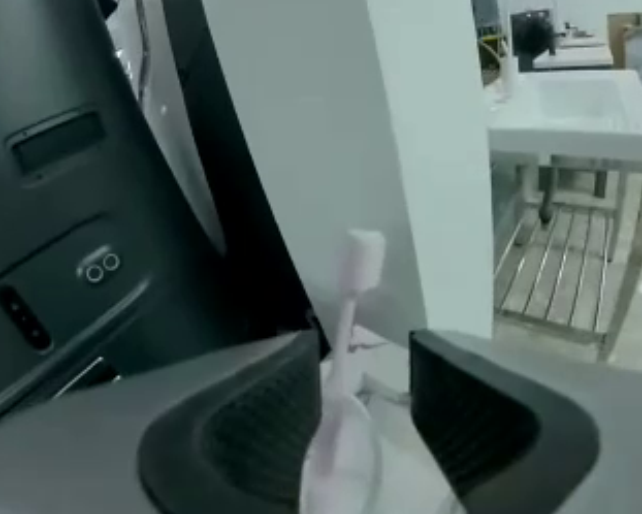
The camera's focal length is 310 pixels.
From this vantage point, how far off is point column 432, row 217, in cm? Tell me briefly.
The estimated depth of point column 432, row 217 from the camera is 29.9 cm.
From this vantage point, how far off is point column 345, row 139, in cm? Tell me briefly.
Point column 345, row 139 has a depth from the camera of 26.6 cm.
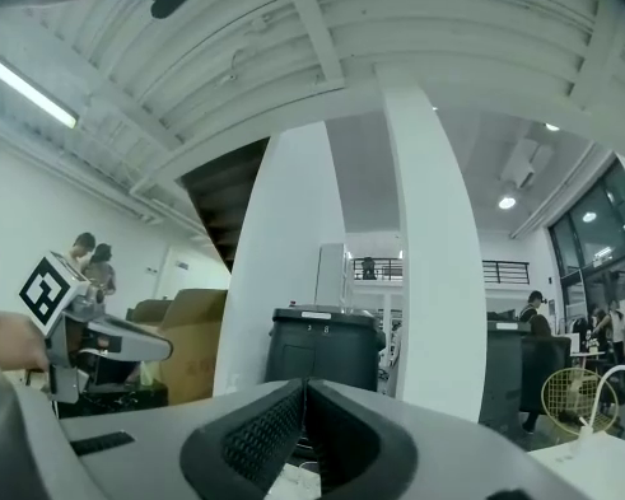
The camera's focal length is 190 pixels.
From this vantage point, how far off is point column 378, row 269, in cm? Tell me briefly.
The estimated depth of point column 378, row 269 from the camera is 609.1 cm.
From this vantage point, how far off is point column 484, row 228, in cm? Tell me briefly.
Point column 484, row 228 has a depth from the camera of 494.9 cm.
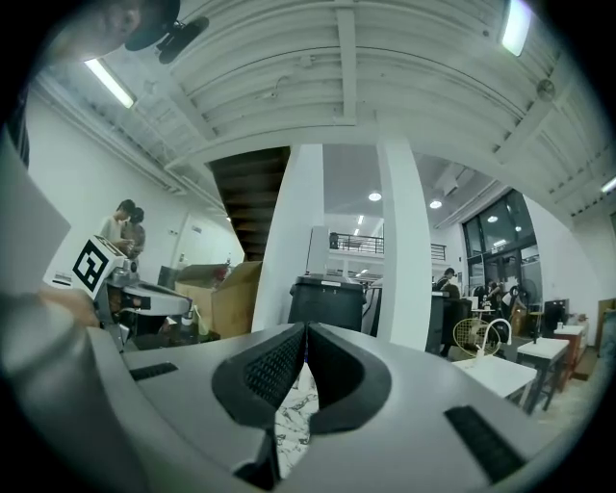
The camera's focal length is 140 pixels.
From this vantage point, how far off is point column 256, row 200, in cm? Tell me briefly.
The estimated depth of point column 256, row 200 from the camera is 200.9 cm.
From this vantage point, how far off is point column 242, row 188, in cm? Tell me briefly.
Point column 242, row 188 has a depth from the camera of 199.9 cm.
